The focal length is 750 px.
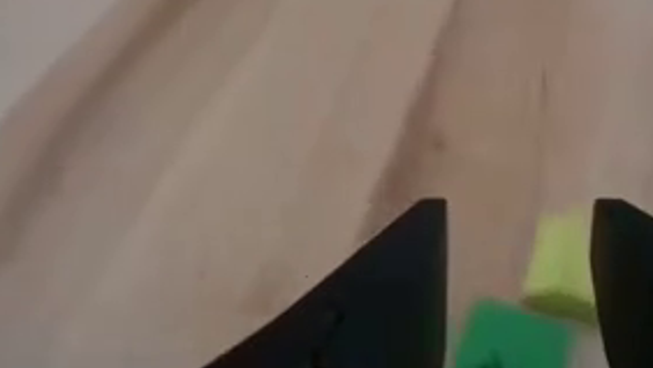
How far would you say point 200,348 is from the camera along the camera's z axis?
6.03 inches

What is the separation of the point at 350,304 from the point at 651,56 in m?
0.158

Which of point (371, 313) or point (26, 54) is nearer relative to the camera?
point (371, 313)

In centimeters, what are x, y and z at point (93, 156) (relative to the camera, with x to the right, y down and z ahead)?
(-5.3, -0.7, 18.8)

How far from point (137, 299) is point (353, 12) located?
0.332ft

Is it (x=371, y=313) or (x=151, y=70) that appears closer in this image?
(x=371, y=313)

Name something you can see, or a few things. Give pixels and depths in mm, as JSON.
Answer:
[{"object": "yellow eraser", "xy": [561, 267], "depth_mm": 150}]

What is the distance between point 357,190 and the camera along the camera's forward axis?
175 millimetres

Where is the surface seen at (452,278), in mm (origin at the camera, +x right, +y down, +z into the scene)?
(27, 20, 158)

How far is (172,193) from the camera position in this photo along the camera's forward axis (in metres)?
0.178

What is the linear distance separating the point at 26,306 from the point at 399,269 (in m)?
0.106

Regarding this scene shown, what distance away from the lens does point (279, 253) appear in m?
0.166

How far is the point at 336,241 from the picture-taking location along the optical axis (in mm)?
166

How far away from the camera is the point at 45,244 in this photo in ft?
0.565

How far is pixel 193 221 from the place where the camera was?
17.3 cm

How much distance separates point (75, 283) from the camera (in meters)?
0.165

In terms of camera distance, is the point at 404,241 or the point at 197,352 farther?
the point at 197,352
